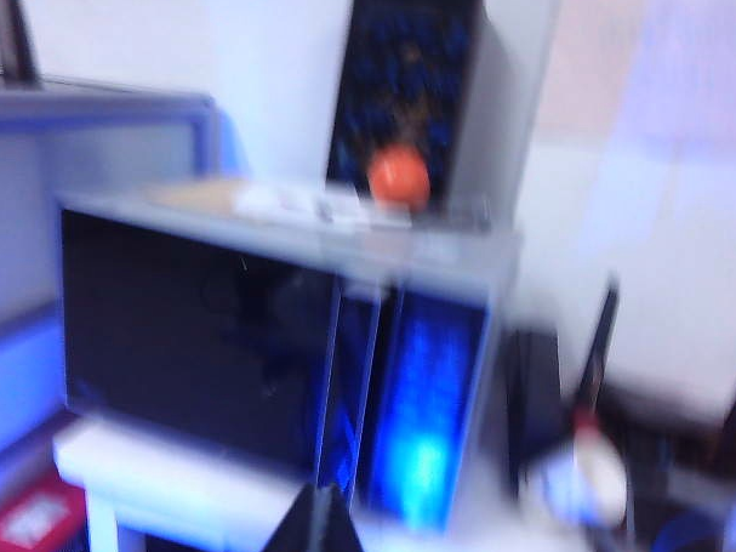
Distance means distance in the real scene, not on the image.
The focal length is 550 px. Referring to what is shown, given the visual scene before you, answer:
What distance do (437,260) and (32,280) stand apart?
57.9 cm

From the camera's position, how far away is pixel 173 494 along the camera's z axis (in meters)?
0.575

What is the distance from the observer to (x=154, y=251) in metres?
0.535

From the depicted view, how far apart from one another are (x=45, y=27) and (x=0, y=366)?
2.745ft

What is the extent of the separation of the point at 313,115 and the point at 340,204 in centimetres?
49.3

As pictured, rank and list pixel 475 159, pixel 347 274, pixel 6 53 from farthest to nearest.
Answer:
pixel 475 159 > pixel 6 53 > pixel 347 274

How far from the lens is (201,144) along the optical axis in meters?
1.083

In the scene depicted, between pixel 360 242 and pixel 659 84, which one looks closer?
pixel 360 242

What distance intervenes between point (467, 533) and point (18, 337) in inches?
23.69

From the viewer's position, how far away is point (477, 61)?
0.966 meters

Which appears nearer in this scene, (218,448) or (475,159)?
(218,448)

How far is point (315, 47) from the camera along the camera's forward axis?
1.039 meters

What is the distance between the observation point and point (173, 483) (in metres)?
0.578

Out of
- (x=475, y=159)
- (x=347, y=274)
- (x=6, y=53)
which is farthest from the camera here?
(x=475, y=159)

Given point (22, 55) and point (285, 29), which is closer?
point (22, 55)

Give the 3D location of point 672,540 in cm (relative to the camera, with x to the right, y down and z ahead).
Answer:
(29.2, 25.4, 52.9)

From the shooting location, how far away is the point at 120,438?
0.635m

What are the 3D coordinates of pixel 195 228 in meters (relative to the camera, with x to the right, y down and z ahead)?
(-0.158, -0.043, 0.509)

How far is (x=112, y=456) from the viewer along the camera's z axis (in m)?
0.602

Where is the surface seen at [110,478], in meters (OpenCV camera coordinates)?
(-0.273, 0.215, 0.590)

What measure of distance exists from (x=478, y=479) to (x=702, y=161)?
1.773ft

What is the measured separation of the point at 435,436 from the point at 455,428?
20mm

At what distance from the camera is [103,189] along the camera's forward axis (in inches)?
33.71
